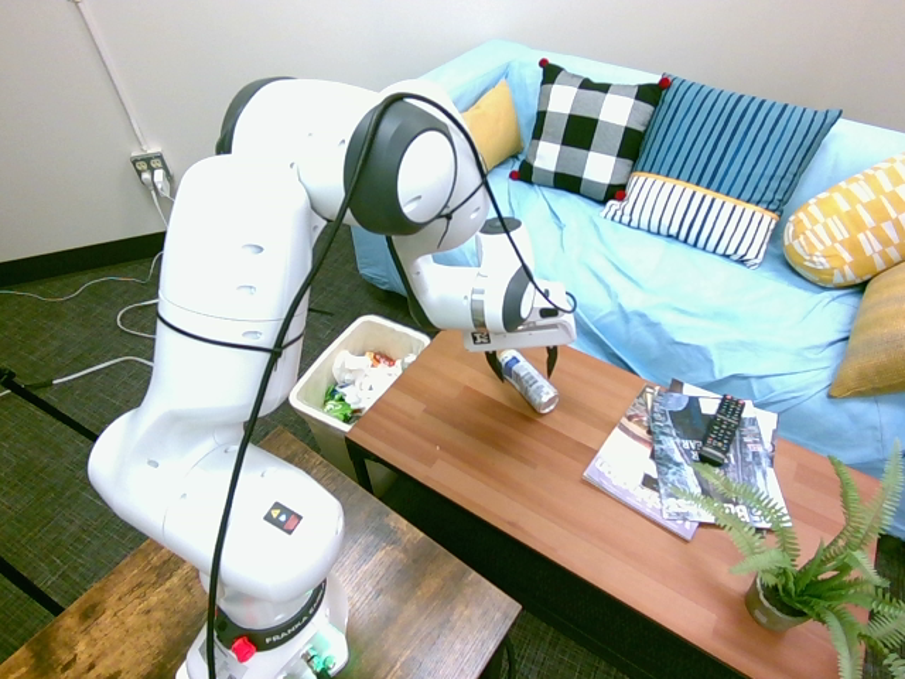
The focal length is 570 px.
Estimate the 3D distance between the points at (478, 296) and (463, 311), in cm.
3.3
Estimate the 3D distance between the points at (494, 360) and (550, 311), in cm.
16.9
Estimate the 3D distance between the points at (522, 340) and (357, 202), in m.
0.597
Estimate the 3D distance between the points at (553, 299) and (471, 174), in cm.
39.6
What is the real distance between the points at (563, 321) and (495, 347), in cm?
13.4
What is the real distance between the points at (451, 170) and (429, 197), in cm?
3.2
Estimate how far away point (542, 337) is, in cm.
98.1
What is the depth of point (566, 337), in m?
0.975
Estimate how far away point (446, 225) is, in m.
0.610
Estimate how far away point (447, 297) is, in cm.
81.9
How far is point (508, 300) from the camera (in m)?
0.791
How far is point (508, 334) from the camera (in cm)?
98.4
